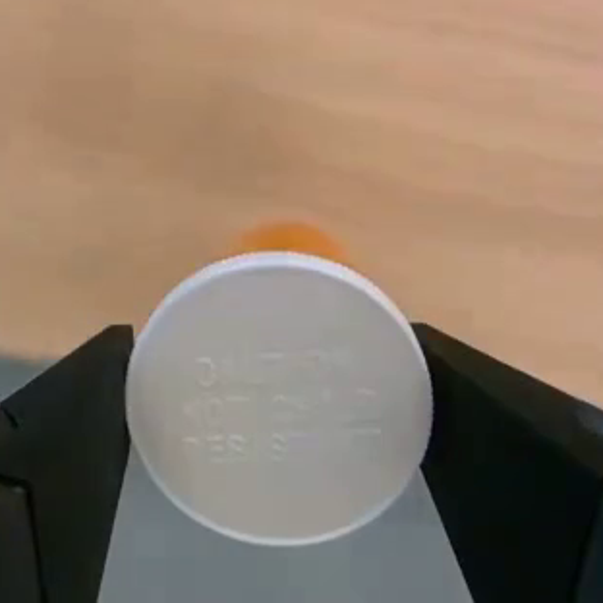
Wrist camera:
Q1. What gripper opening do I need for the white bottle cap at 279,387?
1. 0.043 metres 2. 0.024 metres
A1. 1

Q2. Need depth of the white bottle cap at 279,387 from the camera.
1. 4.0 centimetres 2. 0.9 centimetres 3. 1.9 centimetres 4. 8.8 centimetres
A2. 4

